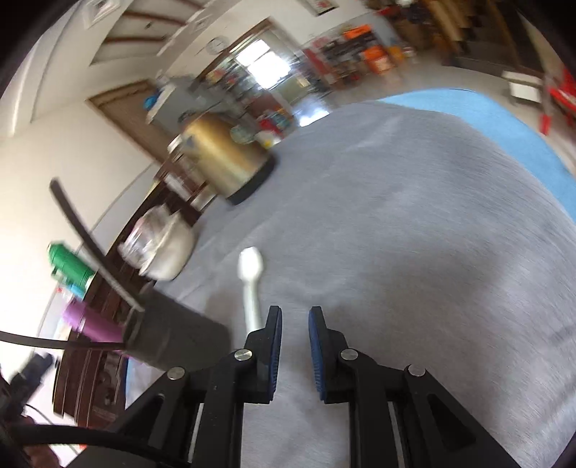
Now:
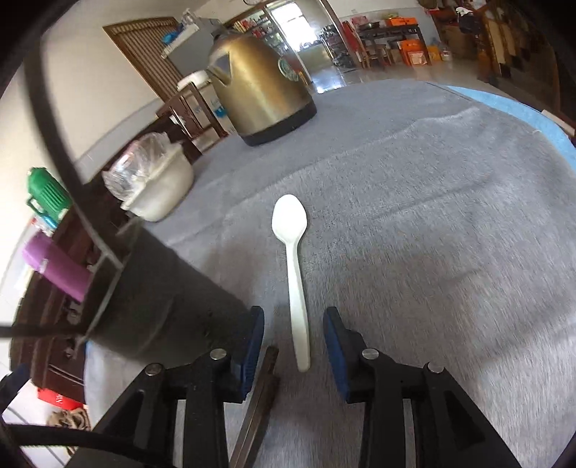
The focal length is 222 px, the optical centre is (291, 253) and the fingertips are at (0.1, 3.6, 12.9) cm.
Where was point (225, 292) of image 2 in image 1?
[220, 326]
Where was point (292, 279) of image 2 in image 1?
[251, 313]
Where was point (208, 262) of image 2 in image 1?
[206, 306]
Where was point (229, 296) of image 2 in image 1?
[222, 329]
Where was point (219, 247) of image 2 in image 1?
[212, 294]
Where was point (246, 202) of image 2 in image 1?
[229, 255]
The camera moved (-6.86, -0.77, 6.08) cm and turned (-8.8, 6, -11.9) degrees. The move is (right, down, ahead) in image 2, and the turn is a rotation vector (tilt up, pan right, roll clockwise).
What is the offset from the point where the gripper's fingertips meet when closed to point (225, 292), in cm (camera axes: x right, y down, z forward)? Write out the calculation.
In image 1: (220, 326)
Lens distortion: too large to triangulate
Depth by eye ~ 14.0 cm
Right of the camera = (x - centre x) * depth / focal length = (225 - 291) * 14.0 / 222 = -4.2 cm
Down from the camera = (y - centre y) * depth / focal length = (292 - 253) * 14.0 / 222 = 2.5 cm
Offset = (right, down, depth) - fingertips = (-4.2, 2.5, 14.0) - (0.1, 3.6, 12.9) = (-4.3, -1.1, 1.1) cm
Between the fingers? maybe
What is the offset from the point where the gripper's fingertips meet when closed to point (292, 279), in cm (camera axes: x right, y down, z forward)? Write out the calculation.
In image 1: (251, 313)
Lens distortion: small
Without the rotation = (251, 313) rotated by (8.8, -6, 11.9) degrees = (220, 267)
Shift in x = 220 - 292 = -72 px
Pixels from centre = 220 - 291 = -71 px
Depth = (focal length * move right - pixels from centre * move ahead) / shift = (222 * (-6.86) - (-71) * 6.08) / (-72) = (-1522.92 - (-431.68)) / (-72) = -1091.24 / (-72) = 15.2 cm
Right of the camera = (x - centre x) * depth / focal length = (292 - 291) * 15.2 / 222 = 0.1 cm
Down from the camera = (y - centre y) * depth / focal length = (279 - 253) * 15.2 / 222 = 1.8 cm
Offset = (right, down, depth) - fingertips = (0.1, 1.8, 15.2) - (0.1, 3.6, 12.9) = (0.0, -1.8, 2.3) cm
Between the fingers? no
